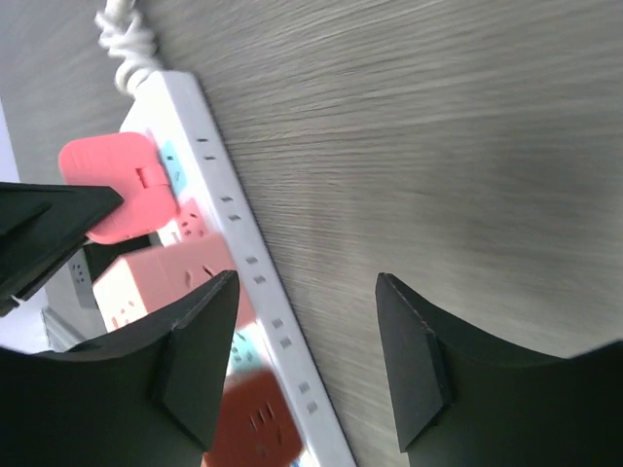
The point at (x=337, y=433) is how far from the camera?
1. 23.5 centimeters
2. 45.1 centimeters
1
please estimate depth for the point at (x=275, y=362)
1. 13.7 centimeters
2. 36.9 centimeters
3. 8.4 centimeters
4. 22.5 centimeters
4
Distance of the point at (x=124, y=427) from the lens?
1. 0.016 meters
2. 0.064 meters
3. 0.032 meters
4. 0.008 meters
2
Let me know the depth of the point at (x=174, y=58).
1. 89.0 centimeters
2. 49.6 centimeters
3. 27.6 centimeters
3
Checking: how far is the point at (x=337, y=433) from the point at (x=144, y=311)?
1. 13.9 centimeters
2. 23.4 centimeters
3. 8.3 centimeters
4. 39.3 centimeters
1
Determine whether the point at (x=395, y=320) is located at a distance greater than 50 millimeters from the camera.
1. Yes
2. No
1
